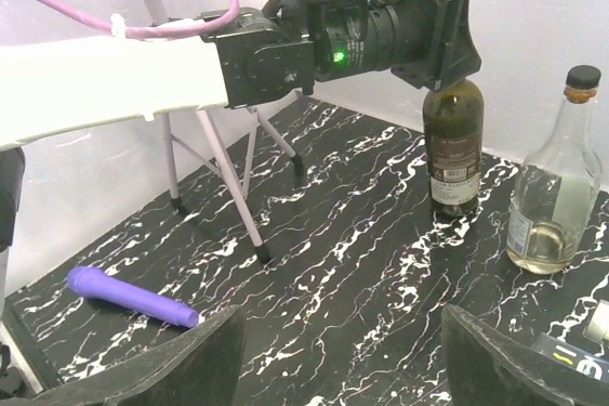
Operator: Should the gripper move to the right or to the left in order to pull away from the bottle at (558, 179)? Return JSON.
Robot: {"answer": "left"}
Operator: Can you say whether moving the gripper left would take it away from the black cap at (582, 77)? Return JSON.
Robot: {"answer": true}
Operator: Which way in the image, up or down, should the robot move the bottle to put it at the black cap at (582, 77)? Return JSON.
Robot: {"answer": "up"}
